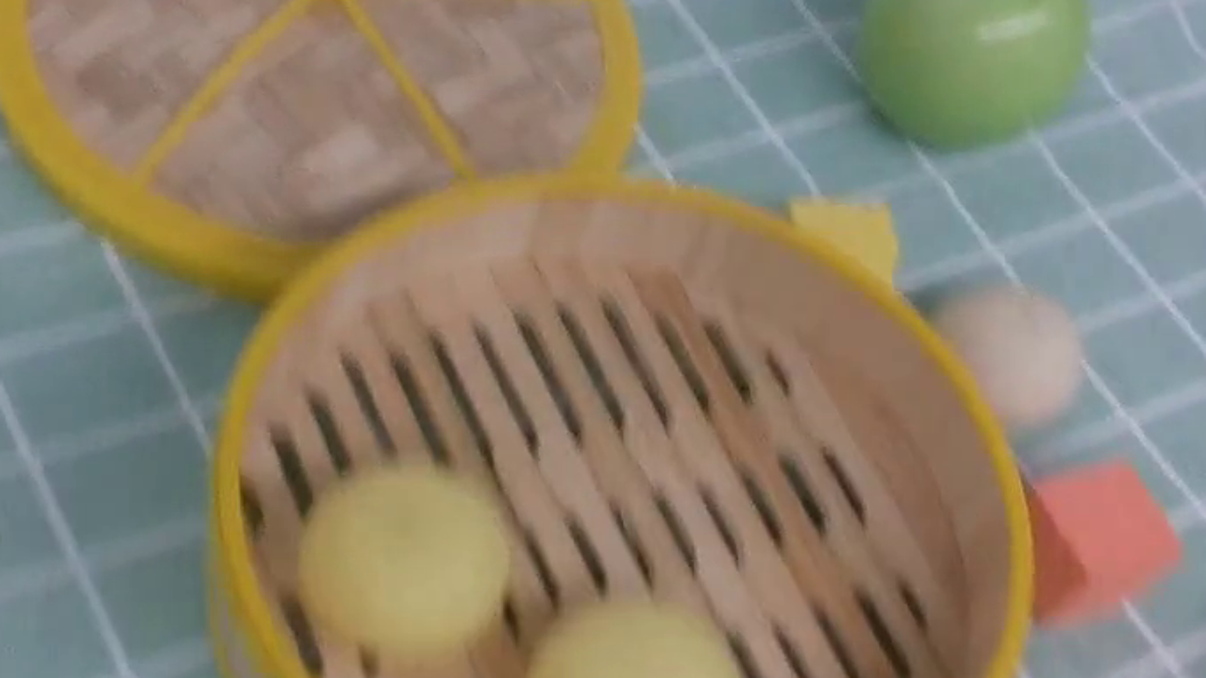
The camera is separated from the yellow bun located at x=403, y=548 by 15.9 inches.
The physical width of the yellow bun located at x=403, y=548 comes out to 2.2 inches.
